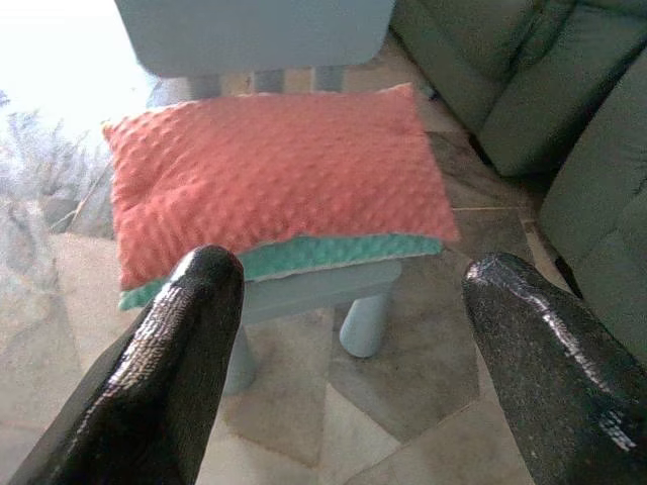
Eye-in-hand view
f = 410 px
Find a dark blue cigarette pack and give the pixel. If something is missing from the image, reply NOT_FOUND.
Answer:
NOT_FOUND
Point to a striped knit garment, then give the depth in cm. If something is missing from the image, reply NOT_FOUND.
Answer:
NOT_FOUND
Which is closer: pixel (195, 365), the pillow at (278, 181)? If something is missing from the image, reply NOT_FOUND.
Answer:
pixel (195, 365)
